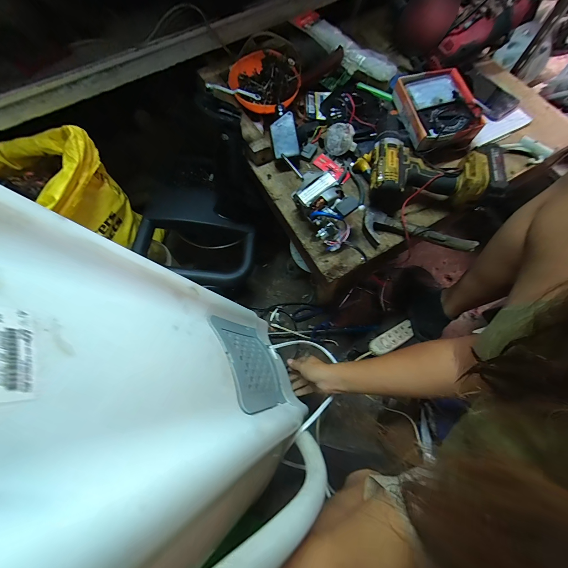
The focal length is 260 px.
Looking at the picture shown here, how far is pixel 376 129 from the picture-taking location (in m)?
0.55

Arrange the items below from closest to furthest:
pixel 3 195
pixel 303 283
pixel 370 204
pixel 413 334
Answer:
pixel 3 195, pixel 370 204, pixel 413 334, pixel 303 283

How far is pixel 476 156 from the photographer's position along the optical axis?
45.6 cm

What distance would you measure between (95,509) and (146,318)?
0.15m

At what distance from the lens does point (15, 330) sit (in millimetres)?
148

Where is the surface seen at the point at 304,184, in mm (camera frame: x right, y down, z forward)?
(36, -172, 456)

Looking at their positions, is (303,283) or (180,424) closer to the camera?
(180,424)

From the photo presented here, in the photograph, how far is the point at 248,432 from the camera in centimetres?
30.7

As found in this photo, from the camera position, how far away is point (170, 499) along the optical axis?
0.18 metres

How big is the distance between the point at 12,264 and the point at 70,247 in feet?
0.15

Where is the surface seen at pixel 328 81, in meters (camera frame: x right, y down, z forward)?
(0.101, -0.459, 0.595)

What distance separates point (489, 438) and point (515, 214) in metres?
0.37

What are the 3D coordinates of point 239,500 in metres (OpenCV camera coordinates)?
(-0.065, 0.318, 0.388)

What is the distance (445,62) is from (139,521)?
868 mm

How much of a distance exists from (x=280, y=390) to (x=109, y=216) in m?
0.57

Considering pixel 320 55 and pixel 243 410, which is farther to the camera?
pixel 320 55

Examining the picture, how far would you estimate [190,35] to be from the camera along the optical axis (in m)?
0.56

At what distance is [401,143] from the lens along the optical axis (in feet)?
1.59

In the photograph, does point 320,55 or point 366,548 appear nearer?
point 366,548

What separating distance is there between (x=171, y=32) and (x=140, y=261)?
55.9 cm

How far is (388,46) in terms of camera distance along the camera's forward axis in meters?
0.68

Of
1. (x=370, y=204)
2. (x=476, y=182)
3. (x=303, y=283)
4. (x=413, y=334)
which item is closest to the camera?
(x=476, y=182)

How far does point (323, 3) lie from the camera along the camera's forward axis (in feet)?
2.16
